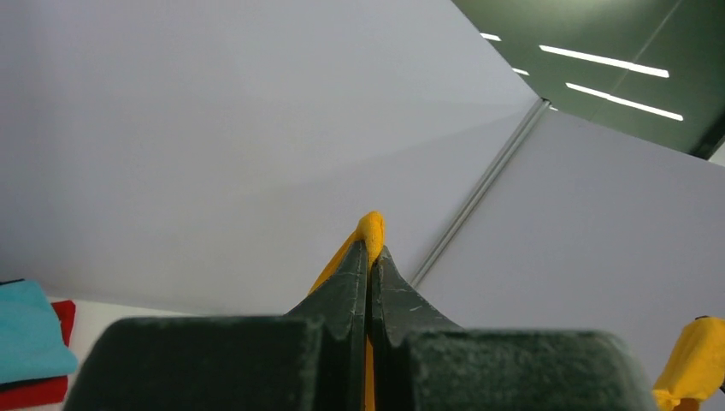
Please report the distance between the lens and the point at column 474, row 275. 110.7 cm
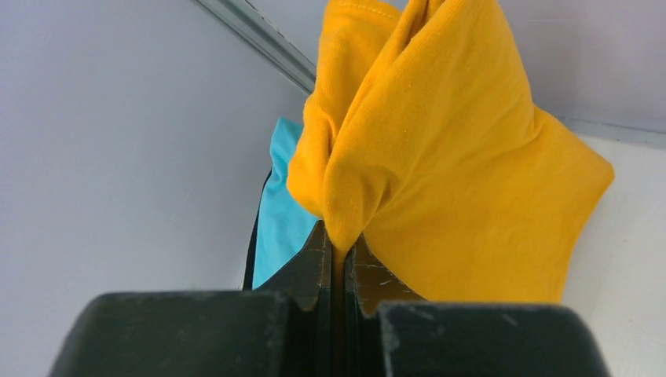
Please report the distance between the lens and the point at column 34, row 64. 28.9 cm
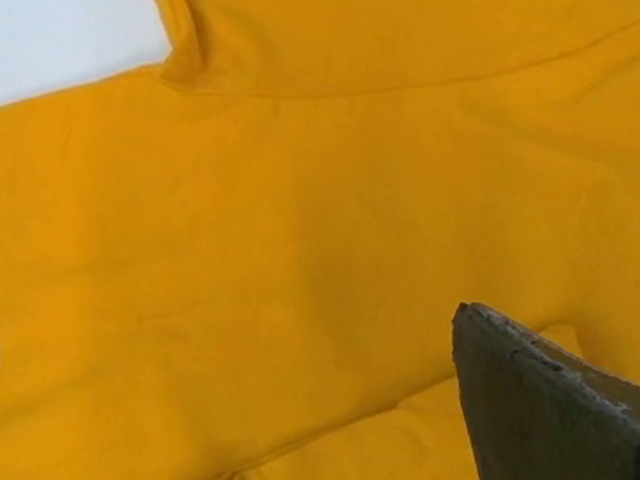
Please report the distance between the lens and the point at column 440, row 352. 26.5 cm
